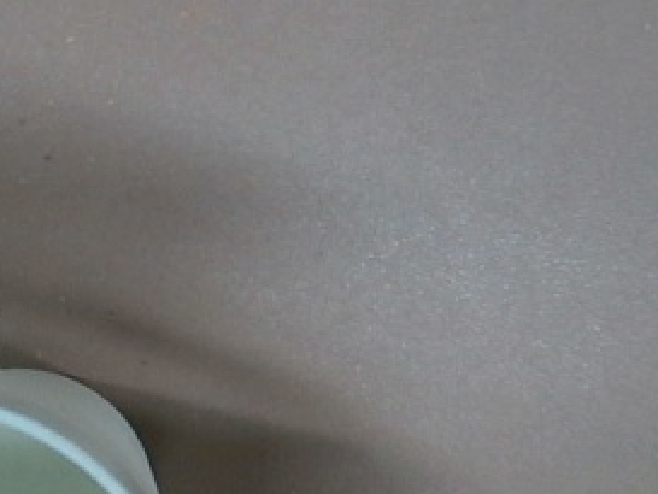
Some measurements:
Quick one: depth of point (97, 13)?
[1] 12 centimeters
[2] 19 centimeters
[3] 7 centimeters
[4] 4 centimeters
[2] 19 centimeters
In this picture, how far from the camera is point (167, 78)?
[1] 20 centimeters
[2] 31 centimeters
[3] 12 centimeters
[1] 20 centimeters
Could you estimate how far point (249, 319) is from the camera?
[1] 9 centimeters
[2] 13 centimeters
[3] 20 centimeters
[3] 20 centimeters
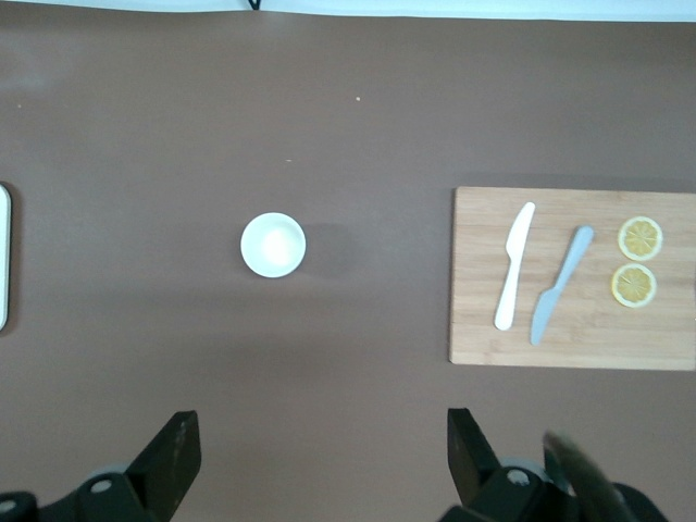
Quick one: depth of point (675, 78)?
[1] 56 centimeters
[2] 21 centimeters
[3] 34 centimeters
[1] 56 centimeters
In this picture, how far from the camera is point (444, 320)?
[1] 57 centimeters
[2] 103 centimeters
[1] 57 centimeters
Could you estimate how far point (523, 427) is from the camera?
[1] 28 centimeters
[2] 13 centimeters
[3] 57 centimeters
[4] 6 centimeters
[3] 57 centimeters
